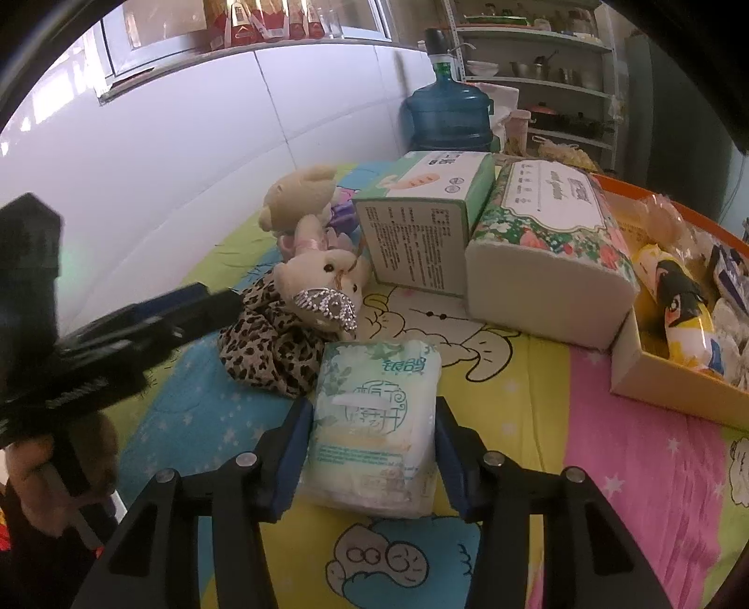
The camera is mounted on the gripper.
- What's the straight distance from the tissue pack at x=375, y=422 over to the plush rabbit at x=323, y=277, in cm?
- 7.1 centimetres
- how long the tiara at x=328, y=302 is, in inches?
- 1.1 inches
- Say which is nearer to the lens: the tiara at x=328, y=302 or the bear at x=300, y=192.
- the tiara
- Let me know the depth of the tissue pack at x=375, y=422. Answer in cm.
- 10.5 centimetres
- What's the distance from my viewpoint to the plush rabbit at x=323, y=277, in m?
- 0.134 metres
